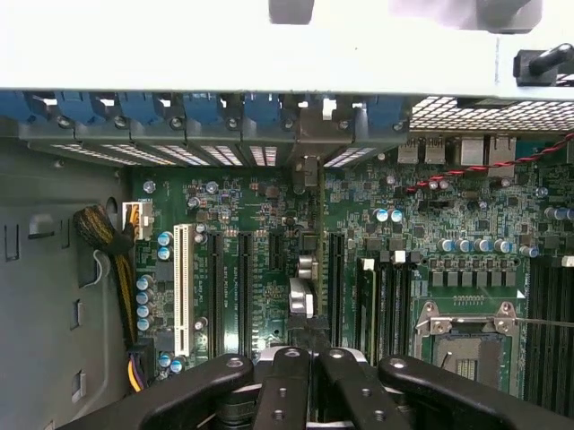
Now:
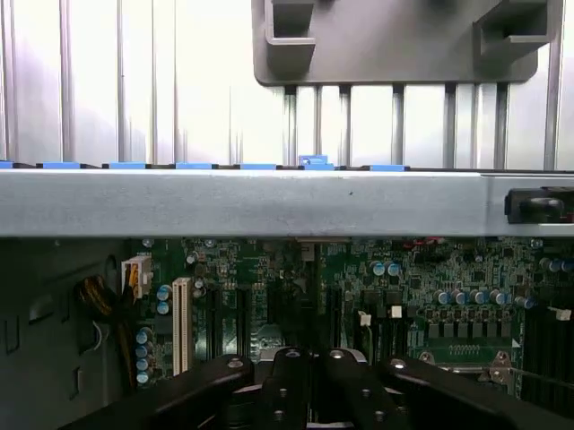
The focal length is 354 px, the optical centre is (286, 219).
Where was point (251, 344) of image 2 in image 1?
[253, 291]
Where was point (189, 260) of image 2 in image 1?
[191, 203]
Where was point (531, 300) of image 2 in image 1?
[536, 249]
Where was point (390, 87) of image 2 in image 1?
hidden
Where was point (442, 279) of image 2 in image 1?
[446, 228]
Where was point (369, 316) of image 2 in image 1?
[372, 260]
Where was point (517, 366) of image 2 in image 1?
[521, 316]
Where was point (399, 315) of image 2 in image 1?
[403, 260]
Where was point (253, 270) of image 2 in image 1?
[255, 217]
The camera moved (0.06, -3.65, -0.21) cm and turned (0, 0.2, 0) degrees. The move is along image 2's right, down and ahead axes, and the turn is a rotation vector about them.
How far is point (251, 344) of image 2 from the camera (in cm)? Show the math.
In image 1: (253, 291)
Lens distortion: small
Corrected for the turn = (253, 291) rotated by (0, -0.2, 0) degrees = (252, 291)
Disparity in y = 291 - 344 = -53 px
Pixels from centre = 291 - 219 = 72 px
Depth = (focal length × move down - pixels from centre × move ahead) / disparity = (354 × (-3.65) - 72 × (-0.21)) / (-53) = (-1292.1 - (-15.12)) / (-53) = -1276.98 / (-53) = 24.1 cm
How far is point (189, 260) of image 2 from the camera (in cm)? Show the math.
In image 1: (191, 203)
Lens distortion: small
Corrected for the turn = (191, 203) rotated by (0, -0.2, 0) degrees = (190, 203)
Disparity in y = 203 - 260 = -57 px
Pixels from centre = 203 - 219 = -16 px
Depth = (focal length × move down - pixels from centre × move ahead) / disparity = (354 × (-3.65) - (-16) × (-0.21)) / (-57) = (-1292.1 - 3.36) / (-57) = -1295.46 / (-57) = 22.7 cm
